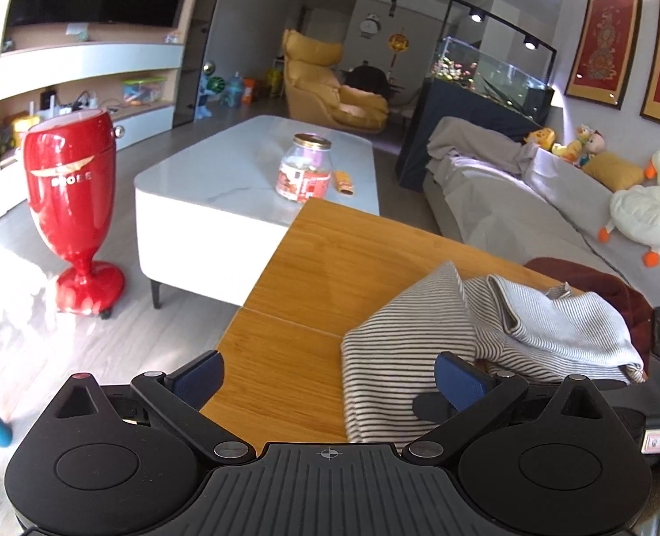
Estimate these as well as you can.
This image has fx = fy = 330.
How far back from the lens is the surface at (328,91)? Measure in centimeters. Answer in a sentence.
Along the camera's viewing axis, the surface at (328,91) is 212 cm out.
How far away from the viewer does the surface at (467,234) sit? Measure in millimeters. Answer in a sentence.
In camera coordinates, the surface at (467,234) has a depth of 1330 mm.
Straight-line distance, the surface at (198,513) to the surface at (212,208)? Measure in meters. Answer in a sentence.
The distance from the surface at (198,513) to the surface at (212,208) is 0.66 m.
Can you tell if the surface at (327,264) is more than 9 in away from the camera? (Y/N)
Y
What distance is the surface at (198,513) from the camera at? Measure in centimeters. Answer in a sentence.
The surface at (198,513) sits 4 cm from the camera.
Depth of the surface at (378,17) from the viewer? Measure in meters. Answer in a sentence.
The surface at (378,17) lies at roughly 4.63 m from the camera.
